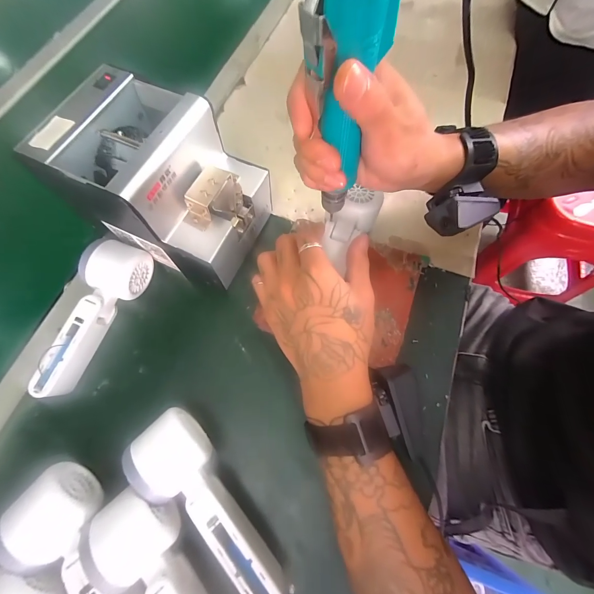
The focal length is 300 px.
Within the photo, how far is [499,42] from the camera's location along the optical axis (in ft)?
1.557

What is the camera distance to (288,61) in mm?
463

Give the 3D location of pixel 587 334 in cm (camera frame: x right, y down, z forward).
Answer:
(36.2, 4.4, 39.8)

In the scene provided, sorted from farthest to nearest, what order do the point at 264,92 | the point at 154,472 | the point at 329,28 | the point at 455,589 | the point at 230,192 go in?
the point at 264,92, the point at 230,192, the point at 154,472, the point at 455,589, the point at 329,28

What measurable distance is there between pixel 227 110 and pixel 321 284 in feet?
1.179

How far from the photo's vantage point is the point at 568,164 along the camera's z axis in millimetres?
286

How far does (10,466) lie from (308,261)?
0.340m

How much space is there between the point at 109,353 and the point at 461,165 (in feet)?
1.284

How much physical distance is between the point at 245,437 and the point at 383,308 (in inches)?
7.33

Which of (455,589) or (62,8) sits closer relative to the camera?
(455,589)

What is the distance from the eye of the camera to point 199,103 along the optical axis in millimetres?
251

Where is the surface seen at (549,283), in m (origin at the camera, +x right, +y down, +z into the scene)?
(0.880, -0.054, 1.094)

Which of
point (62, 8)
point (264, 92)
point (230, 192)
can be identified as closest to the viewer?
point (230, 192)

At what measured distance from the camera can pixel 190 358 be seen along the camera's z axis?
1.075 feet

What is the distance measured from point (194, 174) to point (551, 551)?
0.563 meters

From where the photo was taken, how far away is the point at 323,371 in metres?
0.243

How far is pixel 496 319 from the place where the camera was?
47.2 cm

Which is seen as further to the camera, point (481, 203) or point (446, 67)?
point (446, 67)

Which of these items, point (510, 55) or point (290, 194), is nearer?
point (290, 194)

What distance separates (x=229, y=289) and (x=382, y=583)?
0.903ft

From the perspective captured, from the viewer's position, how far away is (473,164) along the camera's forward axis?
24.9 cm

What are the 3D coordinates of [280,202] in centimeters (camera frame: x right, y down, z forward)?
(-2.4, -12.6, 38.7)

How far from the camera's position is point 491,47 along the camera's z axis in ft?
1.542
